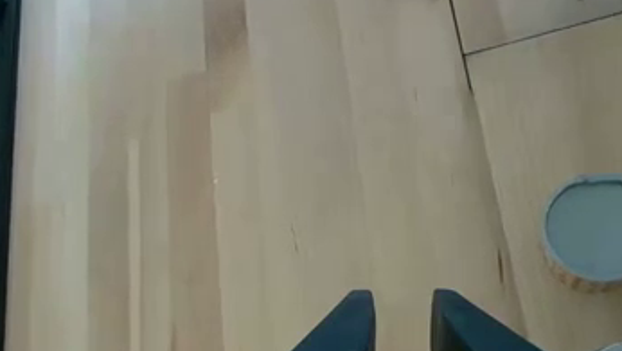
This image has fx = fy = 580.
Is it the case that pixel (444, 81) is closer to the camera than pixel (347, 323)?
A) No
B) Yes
A
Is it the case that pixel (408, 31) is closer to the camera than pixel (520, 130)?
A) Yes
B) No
B
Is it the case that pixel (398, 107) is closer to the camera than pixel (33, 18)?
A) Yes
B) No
A
